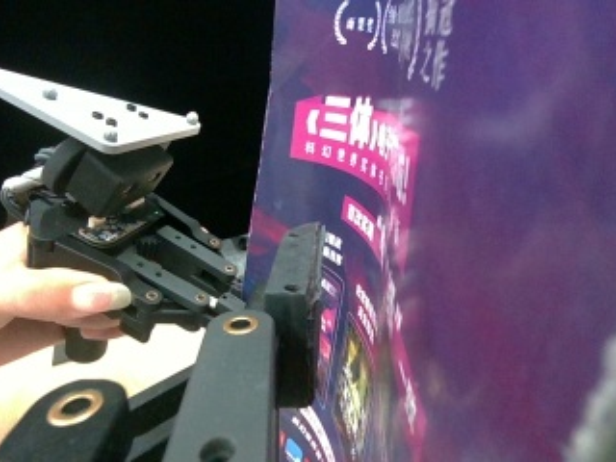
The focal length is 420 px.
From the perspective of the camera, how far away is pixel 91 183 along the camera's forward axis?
0.634ft

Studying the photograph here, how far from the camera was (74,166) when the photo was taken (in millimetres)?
191

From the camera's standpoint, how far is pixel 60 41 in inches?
39.38

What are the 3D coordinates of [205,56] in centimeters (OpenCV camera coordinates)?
(-27.9, -47.5, 115.7)

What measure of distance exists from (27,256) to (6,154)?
109.7 cm

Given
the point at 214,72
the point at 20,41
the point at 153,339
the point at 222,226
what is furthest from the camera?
the point at 222,226

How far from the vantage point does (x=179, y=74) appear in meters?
1.152

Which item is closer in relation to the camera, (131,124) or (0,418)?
(131,124)

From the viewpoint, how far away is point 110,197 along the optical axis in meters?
0.196

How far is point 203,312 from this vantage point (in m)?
0.202

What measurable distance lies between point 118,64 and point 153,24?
0.133 meters

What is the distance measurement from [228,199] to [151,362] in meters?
1.098

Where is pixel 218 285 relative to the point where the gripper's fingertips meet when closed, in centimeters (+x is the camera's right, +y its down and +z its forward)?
(-6.5, 2.3, 12.0)

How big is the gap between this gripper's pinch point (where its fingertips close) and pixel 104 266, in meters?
0.137

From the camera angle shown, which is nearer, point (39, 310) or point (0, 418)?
point (39, 310)

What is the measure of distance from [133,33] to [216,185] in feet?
1.614

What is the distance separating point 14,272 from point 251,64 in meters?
1.146

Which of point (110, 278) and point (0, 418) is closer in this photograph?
point (110, 278)

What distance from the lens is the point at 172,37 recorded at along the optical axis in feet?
3.607

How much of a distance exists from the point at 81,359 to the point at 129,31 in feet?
3.328

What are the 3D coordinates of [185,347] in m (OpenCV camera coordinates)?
(-0.106, 0.102, 0.374)

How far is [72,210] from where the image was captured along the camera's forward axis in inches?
8.11

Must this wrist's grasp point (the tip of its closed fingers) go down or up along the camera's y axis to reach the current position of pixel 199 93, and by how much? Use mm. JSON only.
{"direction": "up", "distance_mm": 395}

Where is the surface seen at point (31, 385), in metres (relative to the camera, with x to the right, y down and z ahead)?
(-0.221, 0.124, 0.349)

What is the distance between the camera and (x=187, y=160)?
50.62 inches

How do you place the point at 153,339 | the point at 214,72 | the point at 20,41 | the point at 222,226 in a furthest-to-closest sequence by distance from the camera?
the point at 222,226 → the point at 214,72 → the point at 20,41 → the point at 153,339
